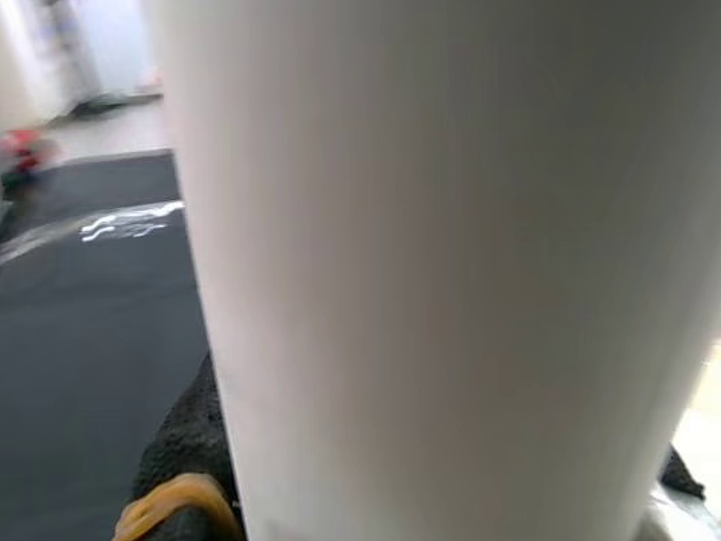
I'm trying to figure out if pixel <618, 151> or pixel <126, 540> is closer to the camera. Which? Tell me briefly.
=> Pixel <618, 151>.
How far are pixel <453, 463> and pixel <568, 152> from each other, in inches? Tell me briefly.
=> approx 1.3 inches
Depth of pixel <453, 463> from the viewer, in inches? Tell me briefly.
=> About 2.3 inches from the camera.
Depth of pixel <355, 494> from the viewer, in inches? Tell me briefly.
=> That's 2.4 inches.
Pixel <568, 152> is how far from the camera, in inches? Tell me briefly.
=> Roughly 1.7 inches from the viewpoint.
